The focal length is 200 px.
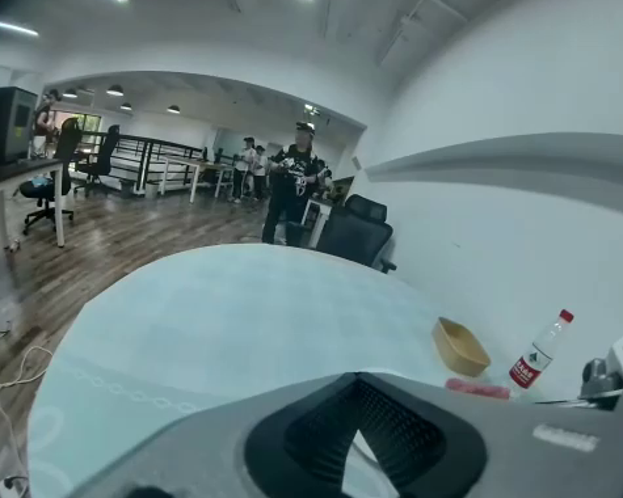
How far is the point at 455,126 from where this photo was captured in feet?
2.660

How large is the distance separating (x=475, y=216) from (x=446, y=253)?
0.228 metres

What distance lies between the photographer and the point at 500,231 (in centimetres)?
58.4

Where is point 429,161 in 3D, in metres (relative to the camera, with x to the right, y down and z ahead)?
(0.760, -0.615, 1.153)

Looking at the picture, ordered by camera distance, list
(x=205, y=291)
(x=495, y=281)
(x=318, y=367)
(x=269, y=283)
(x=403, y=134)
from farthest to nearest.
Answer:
(x=403, y=134), (x=495, y=281), (x=269, y=283), (x=205, y=291), (x=318, y=367)

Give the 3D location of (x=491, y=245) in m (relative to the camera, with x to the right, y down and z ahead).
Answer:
(0.720, -0.040, 0.611)

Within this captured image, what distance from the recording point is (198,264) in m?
0.404

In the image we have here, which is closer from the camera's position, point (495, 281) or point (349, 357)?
point (349, 357)

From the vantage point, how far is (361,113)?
215.5 centimetres

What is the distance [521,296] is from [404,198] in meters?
1.124

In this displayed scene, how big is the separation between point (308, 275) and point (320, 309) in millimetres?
146

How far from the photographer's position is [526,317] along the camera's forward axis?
1.248ft

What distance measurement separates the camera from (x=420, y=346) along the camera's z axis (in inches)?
13.57

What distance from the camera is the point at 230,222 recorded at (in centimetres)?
248.1

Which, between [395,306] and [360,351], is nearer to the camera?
[360,351]

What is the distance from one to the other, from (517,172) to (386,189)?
1.242 meters

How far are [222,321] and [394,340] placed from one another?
319 mm

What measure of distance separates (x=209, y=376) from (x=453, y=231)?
1.086 meters

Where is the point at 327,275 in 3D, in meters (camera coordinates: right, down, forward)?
(0.043, 0.075, 0.554)

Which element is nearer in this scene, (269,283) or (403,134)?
(269,283)

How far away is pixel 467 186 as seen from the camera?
0.822 metres

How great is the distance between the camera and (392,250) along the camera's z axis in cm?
134.9

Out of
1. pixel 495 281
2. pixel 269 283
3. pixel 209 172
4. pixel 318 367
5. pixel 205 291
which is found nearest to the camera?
pixel 318 367
